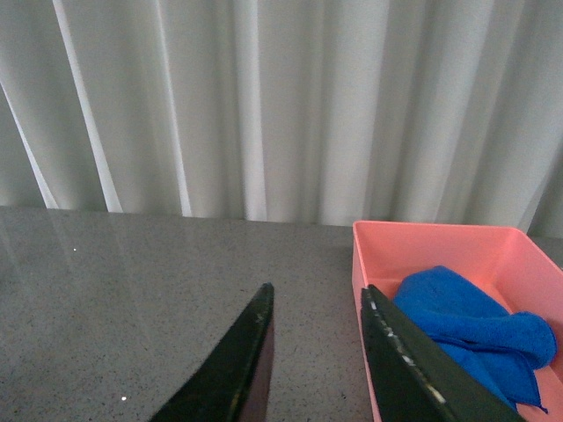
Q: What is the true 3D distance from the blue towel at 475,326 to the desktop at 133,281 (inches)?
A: Somewhere around 19 in.
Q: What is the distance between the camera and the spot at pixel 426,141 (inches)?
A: Approximately 25 in.
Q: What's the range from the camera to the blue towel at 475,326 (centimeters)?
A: Roughly 38 cm.
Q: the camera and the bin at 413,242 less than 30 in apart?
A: Yes.
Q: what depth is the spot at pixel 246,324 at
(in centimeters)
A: I'd estimate 8 cm.
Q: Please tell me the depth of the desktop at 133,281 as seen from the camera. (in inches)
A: Around 22 in.
